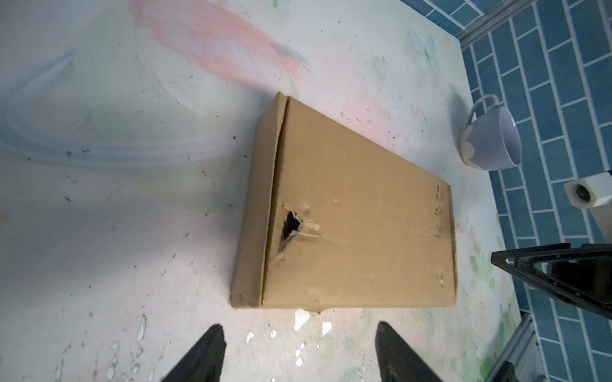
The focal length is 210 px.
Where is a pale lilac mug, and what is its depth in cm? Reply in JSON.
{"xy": [493, 142], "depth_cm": 41.6}
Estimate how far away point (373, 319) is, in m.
0.273
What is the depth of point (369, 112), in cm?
32.9
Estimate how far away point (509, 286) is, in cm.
53.8
